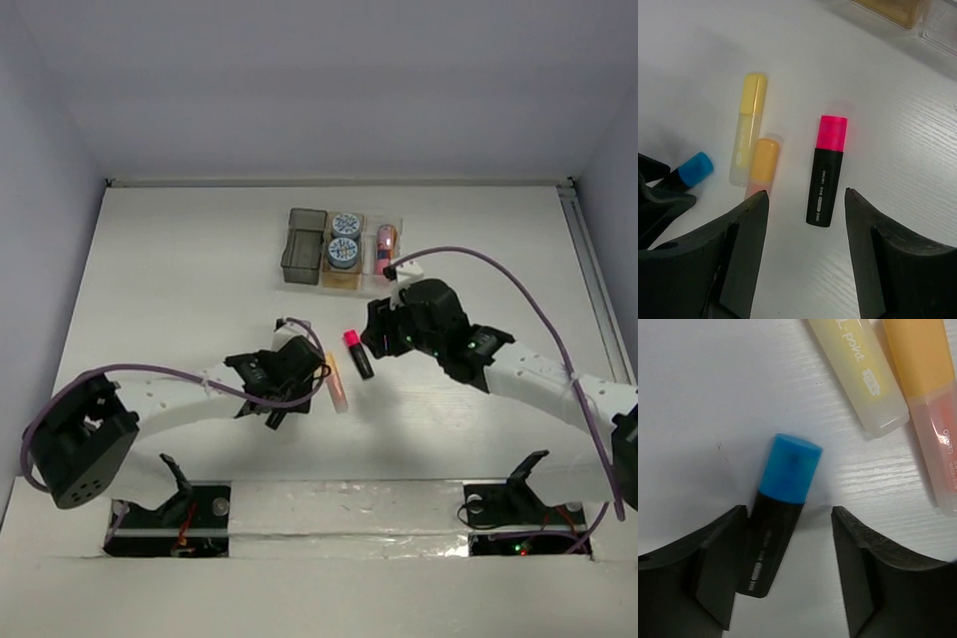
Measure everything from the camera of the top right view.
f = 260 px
So is the pink-black highlighter at (826, 174) left of the fingers, or right of them?
Right
how far do I still have to push forward to be even with the pink-black highlighter at (826, 174)
6.7 cm
